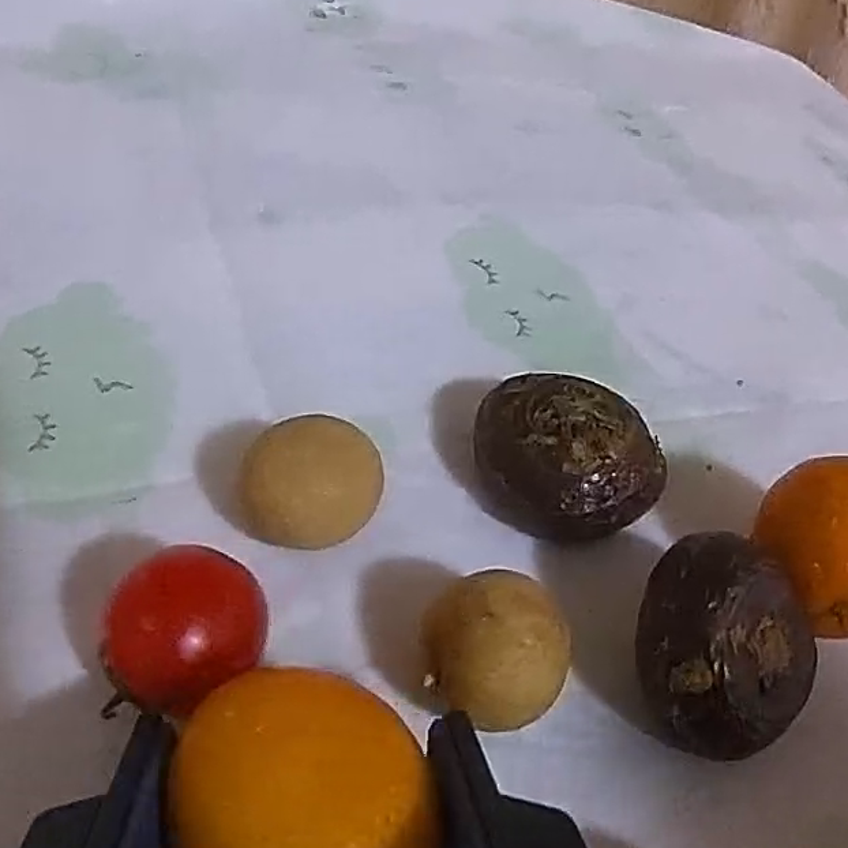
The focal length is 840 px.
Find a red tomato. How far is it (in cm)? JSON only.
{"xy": [186, 629], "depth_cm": 12.4}
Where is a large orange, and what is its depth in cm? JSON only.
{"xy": [306, 824], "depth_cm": 9.5}
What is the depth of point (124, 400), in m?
0.179
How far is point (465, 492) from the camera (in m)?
0.174
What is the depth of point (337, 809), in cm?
9.6
